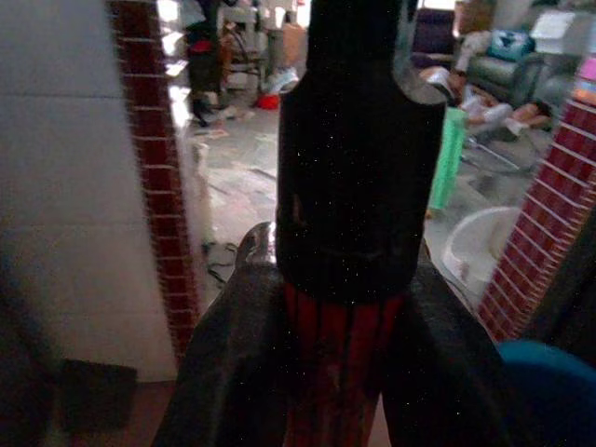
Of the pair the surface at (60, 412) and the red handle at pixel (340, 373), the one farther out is the surface at (60, 412).
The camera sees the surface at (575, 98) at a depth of 85.7 cm.
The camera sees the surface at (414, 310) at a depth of 6.2 cm.
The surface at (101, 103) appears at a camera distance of 58.6 cm.
